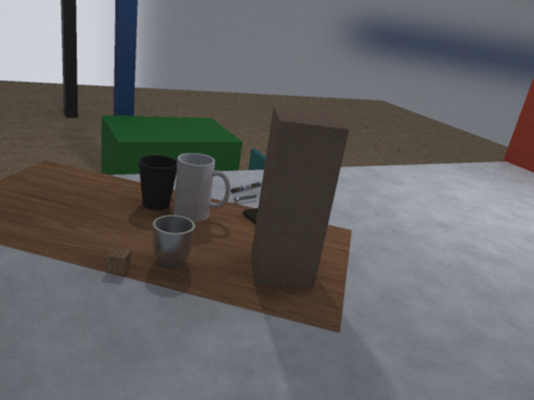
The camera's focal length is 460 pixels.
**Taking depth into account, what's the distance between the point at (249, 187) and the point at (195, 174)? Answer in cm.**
~24.0 centimetres

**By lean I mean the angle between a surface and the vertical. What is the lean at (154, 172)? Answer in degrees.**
~7 deg

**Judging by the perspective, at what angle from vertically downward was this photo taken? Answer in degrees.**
~67 deg

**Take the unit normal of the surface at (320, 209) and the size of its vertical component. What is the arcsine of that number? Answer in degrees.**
~0 deg

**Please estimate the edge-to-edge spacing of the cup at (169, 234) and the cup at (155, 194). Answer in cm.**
~14.4 centimetres

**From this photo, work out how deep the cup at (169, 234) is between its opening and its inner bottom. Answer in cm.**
~5.8 centimetres

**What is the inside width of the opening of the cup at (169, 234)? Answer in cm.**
~5.6 centimetres

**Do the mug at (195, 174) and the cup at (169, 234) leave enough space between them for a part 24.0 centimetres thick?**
no

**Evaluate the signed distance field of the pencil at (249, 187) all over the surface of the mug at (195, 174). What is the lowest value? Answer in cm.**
~11.3 centimetres

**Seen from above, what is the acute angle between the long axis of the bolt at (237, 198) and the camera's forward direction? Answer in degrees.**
~49 deg

